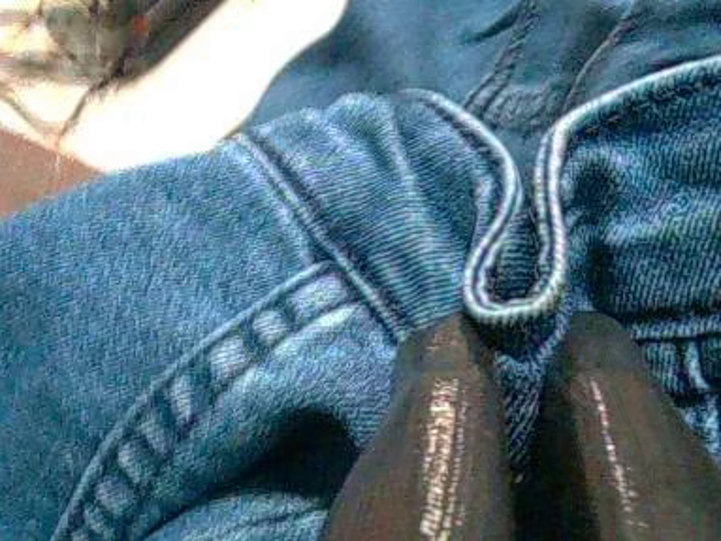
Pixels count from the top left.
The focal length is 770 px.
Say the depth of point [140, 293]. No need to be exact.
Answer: Around 12 centimetres.
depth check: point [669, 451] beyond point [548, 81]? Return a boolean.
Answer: false
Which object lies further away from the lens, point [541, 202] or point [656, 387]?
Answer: Point [541, 202].
